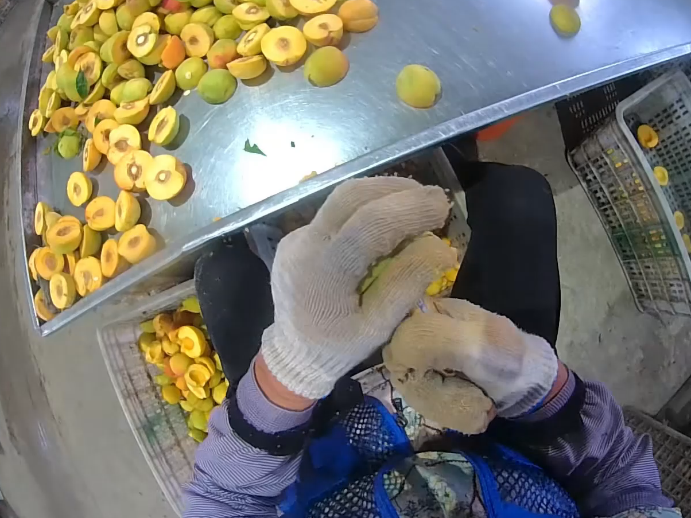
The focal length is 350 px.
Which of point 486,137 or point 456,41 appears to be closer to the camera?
point 456,41

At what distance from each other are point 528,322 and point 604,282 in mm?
541

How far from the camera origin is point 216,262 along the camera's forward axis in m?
0.420

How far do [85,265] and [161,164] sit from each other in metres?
0.226

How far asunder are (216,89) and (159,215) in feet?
0.704

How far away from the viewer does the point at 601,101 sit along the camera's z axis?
2.322 feet

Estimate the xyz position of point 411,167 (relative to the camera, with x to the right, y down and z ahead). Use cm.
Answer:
(13.8, -19.1, 71.2)

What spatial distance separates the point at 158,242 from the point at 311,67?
13.64 inches

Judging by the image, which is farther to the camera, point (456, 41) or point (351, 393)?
point (456, 41)

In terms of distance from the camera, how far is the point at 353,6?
0.422 m

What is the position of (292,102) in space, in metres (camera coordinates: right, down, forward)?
(-0.075, -0.223, 0.466)

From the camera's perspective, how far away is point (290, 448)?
0.243 metres

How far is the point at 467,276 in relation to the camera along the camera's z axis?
41.9cm

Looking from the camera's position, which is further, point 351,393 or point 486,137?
point 486,137

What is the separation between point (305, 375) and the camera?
0.203 meters

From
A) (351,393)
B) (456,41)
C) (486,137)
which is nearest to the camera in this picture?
(351,393)

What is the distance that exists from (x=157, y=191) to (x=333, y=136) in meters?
0.267

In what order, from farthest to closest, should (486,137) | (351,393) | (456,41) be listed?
(486,137), (456,41), (351,393)

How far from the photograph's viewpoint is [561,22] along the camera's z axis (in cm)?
39.1

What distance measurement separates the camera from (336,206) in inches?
7.02

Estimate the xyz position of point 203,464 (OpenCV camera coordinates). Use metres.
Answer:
(-0.116, 0.172, 0.239)

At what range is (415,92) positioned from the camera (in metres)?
0.420

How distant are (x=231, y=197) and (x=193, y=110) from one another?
17.3 centimetres
